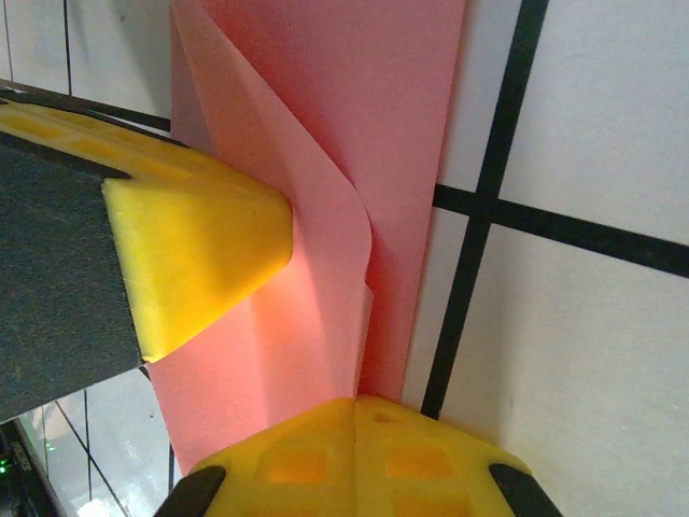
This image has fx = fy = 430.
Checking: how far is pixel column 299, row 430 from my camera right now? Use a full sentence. The photo places pixel column 299, row 430 at a depth of 2.9 inches.
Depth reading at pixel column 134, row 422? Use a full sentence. From the viewpoint of this photo, pixel column 134, row 422 is 7.6 inches away.
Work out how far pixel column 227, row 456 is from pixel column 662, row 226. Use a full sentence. The segment joining pixel column 227, row 456 and pixel column 662, row 226 has a length of 2.8 inches.
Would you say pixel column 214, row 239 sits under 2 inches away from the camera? no
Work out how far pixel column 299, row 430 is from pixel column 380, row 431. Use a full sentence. The vector from pixel column 299, row 430 to pixel column 380, row 431 has a length of 0.6 inches.
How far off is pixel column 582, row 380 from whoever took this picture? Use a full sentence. The distance between the lens and pixel column 582, row 380 is 2.5 inches.
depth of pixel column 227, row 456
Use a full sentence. Pixel column 227, row 456 appears at a camera distance of 2.6 inches.
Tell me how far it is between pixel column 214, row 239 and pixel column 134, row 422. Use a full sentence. The real-world distance between pixel column 214, row 239 and pixel column 134, row 422 is approximately 6.1 inches.
